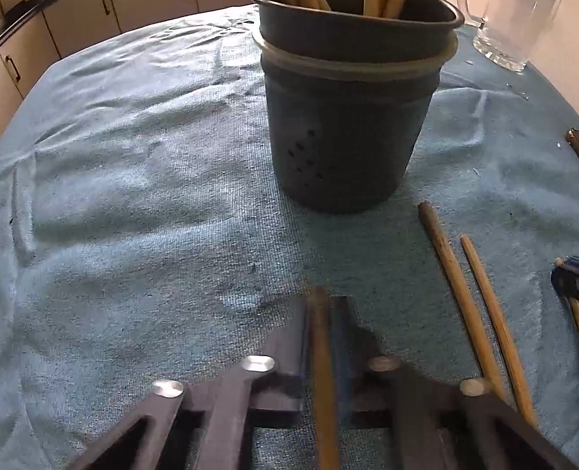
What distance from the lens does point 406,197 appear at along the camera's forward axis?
15.7cm

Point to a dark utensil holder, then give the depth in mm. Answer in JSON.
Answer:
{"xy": [348, 110], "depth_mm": 93}

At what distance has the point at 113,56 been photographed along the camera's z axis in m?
0.25

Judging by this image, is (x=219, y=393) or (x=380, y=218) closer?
(x=219, y=393)

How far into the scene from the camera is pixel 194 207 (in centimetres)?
15.6

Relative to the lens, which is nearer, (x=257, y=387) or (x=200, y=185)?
(x=257, y=387)

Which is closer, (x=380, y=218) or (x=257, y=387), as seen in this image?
(x=257, y=387)

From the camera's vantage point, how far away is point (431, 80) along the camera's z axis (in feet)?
0.29

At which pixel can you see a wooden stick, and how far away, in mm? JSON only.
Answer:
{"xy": [323, 390], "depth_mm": 111}

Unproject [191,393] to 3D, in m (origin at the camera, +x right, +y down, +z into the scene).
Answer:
(-0.028, 0.044, 0.072)

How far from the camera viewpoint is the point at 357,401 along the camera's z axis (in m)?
0.07

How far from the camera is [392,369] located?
7.5cm

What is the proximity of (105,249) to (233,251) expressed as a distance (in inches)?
3.02

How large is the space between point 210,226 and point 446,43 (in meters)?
0.13

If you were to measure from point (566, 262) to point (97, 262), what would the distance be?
10.82 inches

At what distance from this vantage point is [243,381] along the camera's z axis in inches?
2.86

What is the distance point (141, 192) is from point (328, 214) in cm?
11.0

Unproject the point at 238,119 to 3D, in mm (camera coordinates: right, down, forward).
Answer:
(-36, -77, 187)

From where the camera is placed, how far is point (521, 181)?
0.535ft
